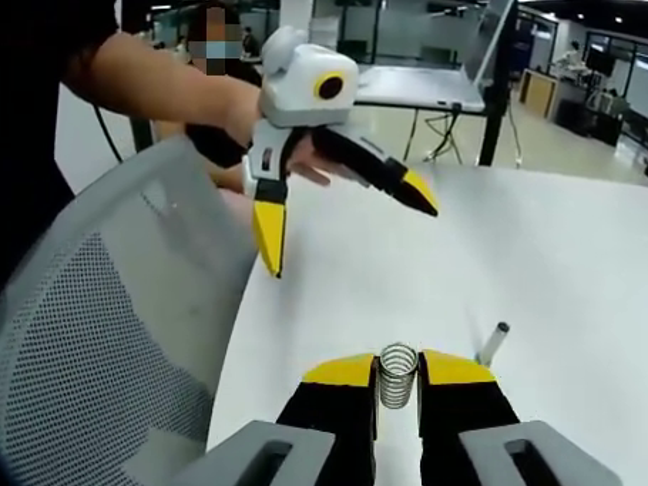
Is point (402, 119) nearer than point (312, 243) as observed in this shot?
No

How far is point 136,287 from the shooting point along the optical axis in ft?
0.736

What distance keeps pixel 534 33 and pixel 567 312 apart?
20.207 ft

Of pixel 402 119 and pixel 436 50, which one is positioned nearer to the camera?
pixel 402 119

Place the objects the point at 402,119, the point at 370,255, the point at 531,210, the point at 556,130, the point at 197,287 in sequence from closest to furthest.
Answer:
the point at 197,287 < the point at 370,255 < the point at 531,210 < the point at 402,119 < the point at 556,130

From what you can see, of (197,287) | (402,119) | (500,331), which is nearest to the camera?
(500,331)

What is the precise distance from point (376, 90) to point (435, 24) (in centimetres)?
527.3

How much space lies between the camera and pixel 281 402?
22.7cm

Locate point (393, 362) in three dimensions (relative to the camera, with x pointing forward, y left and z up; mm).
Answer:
(117, -27, -51)

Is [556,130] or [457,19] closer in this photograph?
[556,130]

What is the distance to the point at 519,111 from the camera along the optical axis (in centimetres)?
359.6

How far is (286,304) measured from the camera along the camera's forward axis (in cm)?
31.1

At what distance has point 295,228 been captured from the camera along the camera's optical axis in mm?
410

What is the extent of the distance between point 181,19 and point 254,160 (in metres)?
6.251

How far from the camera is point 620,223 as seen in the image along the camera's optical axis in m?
0.370

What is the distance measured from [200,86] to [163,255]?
6.80 inches

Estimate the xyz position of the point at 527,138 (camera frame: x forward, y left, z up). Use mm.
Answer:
(2682, -2258, 1177)

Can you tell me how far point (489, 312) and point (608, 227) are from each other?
364 mm

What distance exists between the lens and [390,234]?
39.1 cm

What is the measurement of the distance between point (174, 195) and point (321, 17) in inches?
226.13

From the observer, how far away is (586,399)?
173mm

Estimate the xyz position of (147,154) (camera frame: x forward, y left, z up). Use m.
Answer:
(0.244, 0.173, 0.078)

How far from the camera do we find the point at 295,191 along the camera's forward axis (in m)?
0.487
